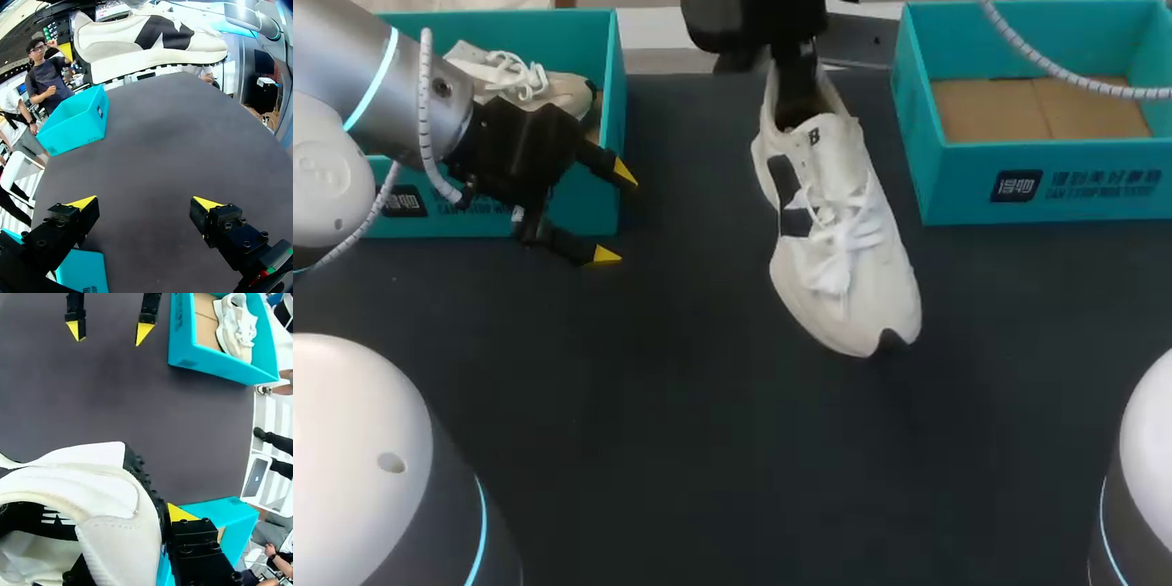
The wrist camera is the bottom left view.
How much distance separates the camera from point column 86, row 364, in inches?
About 13.9 inches.
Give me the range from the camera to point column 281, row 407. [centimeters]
About 153.8 centimeters.
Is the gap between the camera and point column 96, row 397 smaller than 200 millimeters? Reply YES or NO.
NO.
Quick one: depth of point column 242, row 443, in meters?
About 0.479 meters.
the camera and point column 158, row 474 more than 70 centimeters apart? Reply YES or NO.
NO.
